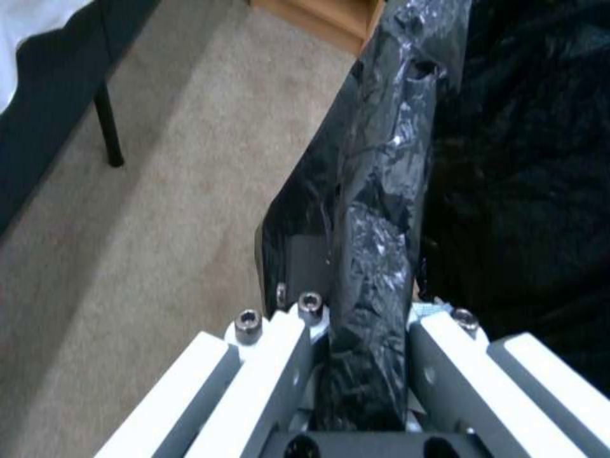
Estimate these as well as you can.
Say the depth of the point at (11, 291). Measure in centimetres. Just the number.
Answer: 49.3
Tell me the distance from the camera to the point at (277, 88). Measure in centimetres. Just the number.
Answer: 87.0
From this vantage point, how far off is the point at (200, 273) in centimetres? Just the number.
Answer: 59.9
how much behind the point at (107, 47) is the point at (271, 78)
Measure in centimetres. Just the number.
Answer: 41.5
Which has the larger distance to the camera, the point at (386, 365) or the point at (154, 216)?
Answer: point at (154, 216)
